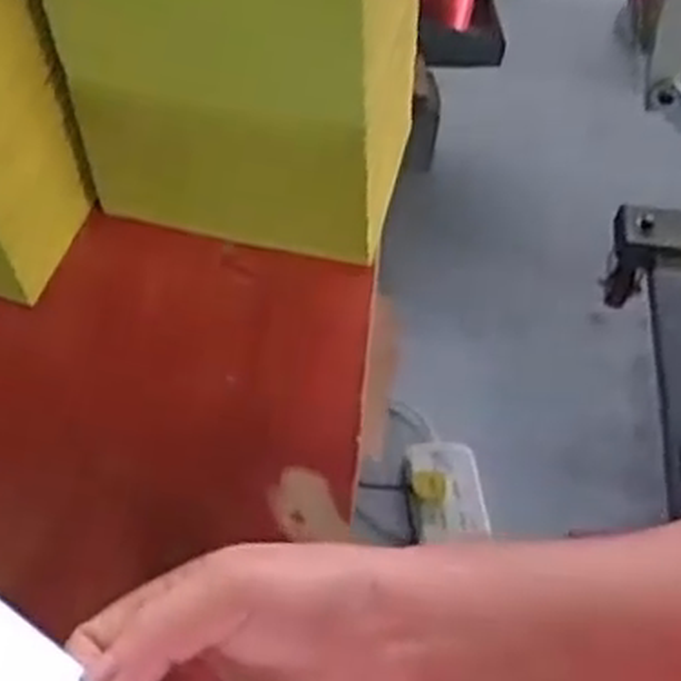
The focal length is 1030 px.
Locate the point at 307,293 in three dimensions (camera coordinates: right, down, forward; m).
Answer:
(-0.019, -0.027, 0.575)

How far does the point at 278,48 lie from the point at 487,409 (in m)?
1.505

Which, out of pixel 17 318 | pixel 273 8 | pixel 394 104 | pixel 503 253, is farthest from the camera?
pixel 503 253

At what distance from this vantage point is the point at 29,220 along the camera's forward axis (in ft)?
1.712

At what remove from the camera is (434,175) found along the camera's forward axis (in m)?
1.973

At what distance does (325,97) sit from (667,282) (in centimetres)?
106.1

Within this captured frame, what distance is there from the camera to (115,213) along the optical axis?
0.584 m

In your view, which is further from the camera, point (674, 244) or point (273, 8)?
point (674, 244)

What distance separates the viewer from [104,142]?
548mm

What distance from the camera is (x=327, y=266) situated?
0.580 m

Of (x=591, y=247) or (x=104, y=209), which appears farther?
(x=591, y=247)

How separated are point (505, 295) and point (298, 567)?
1654mm

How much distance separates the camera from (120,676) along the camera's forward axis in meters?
0.339

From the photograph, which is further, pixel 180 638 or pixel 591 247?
pixel 591 247

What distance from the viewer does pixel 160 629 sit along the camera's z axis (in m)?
0.345

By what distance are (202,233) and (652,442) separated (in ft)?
3.851

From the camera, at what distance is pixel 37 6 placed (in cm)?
47.7

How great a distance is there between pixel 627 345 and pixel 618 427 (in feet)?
0.411

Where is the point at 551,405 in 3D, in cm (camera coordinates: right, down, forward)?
(37.1, 11.4, 196.5)

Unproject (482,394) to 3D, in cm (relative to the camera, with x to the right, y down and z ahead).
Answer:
(24.7, 9.5, 194.0)

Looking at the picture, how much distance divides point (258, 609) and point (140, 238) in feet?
0.938

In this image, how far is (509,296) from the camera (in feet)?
6.487

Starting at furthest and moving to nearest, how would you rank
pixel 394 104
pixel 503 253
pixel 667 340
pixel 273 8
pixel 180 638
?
pixel 503 253, pixel 667 340, pixel 394 104, pixel 273 8, pixel 180 638
